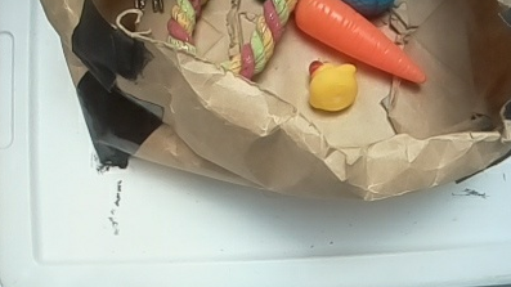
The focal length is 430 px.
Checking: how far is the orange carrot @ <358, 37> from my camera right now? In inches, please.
10.6 in
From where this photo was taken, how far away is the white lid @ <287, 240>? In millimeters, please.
281 mm
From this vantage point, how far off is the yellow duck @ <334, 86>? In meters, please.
0.271 m
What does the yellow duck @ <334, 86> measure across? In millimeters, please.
31 mm
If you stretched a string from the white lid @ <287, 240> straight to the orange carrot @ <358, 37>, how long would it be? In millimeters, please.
138 mm
